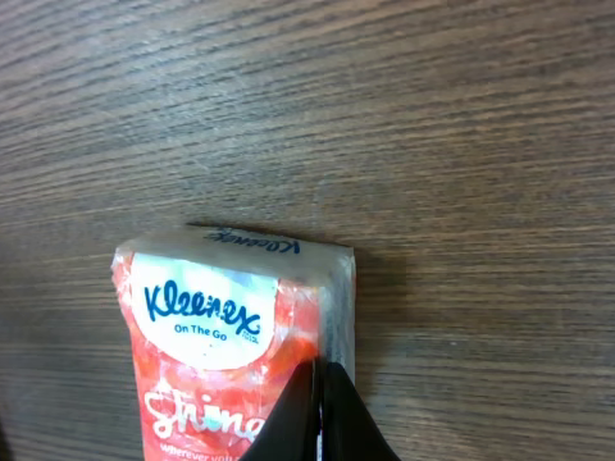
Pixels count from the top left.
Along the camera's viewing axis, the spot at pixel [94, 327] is 149 mm out.
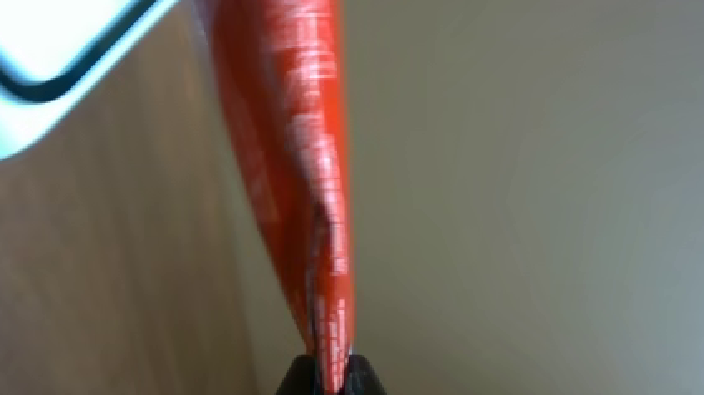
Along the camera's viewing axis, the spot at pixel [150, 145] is 317 mm out.
